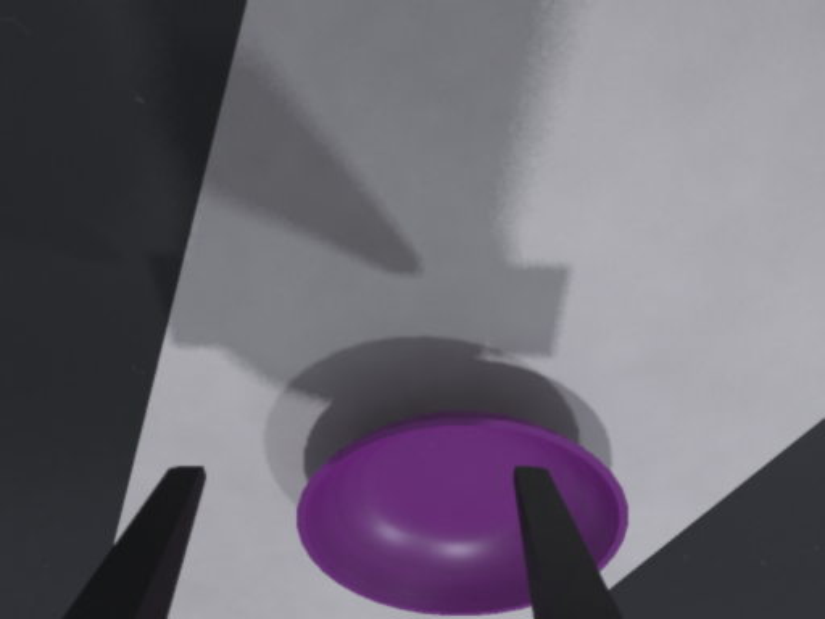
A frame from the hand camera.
- how far to the surface at (437, 444) from the fingertips
- Approx. 2.8 in
- distance left right from fingers to the bowl at pixel (448, 510)?
- 1.1 in right
- Which is nearer the fingertip pads, the surface at (453, 440) or the surface at (18, 171)?
- The surface at (453, 440)
- What is the forward (approach-axis) distance from the jaw tips to the bowl at pixel (448, 510)?
- Approx. 1.8 in
